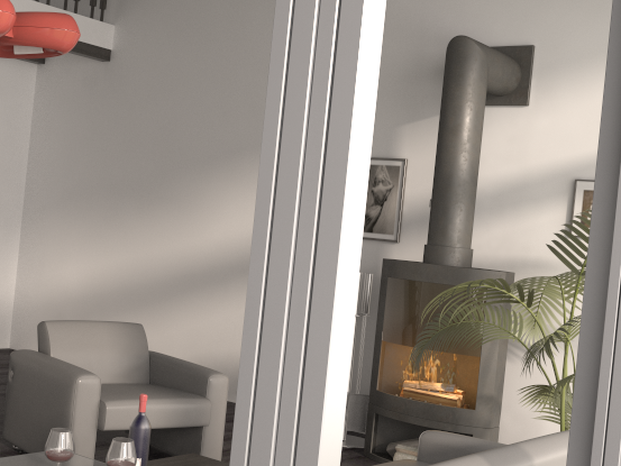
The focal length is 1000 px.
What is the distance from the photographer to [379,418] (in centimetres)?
637

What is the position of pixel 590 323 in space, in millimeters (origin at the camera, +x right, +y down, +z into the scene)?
(762, 249, 2780)

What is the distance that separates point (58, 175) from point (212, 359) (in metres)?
2.45

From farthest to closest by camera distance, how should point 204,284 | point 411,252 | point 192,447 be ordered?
point 204,284 > point 411,252 > point 192,447

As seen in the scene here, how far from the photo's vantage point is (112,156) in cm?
855

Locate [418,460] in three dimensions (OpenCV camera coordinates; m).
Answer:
(0.46, 0.98, 4.33)

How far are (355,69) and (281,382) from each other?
0.44 metres

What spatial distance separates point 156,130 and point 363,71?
7.07m

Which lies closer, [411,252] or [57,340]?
[57,340]

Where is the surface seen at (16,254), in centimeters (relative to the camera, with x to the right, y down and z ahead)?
(-276, 20, 918)

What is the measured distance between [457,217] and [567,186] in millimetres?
788

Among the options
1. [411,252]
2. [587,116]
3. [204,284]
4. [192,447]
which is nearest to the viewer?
[192,447]

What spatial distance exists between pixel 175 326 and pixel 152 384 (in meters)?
2.37

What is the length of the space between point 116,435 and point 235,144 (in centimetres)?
267

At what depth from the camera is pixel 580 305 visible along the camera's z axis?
6160 mm

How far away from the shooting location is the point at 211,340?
779 cm

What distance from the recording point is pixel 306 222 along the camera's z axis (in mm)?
1386

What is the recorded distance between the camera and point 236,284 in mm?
7683

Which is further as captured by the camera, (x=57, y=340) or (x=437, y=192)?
(x=437, y=192)

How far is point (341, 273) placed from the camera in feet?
4.46

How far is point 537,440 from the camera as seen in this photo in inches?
136

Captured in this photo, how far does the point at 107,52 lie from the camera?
861cm

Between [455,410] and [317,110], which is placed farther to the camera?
[455,410]
